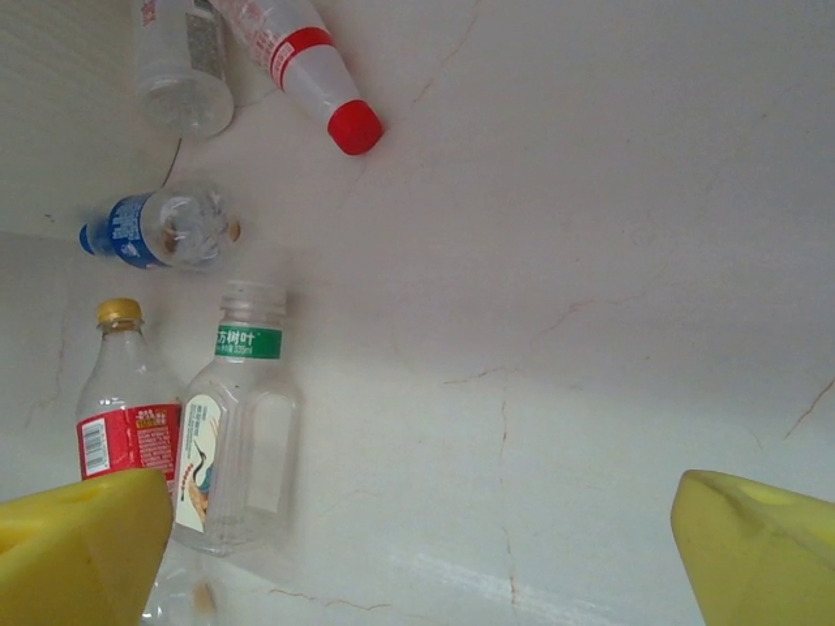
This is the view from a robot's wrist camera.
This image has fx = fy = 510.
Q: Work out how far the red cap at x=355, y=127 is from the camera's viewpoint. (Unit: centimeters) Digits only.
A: 30.9
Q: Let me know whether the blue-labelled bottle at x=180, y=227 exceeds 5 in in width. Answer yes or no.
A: no
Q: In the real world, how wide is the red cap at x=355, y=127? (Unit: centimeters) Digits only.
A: 2.9
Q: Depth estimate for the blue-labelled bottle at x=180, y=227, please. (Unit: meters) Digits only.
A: 0.347
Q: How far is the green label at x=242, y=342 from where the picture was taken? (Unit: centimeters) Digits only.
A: 31.0
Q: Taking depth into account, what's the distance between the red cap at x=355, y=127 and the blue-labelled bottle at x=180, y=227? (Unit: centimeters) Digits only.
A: 14.0
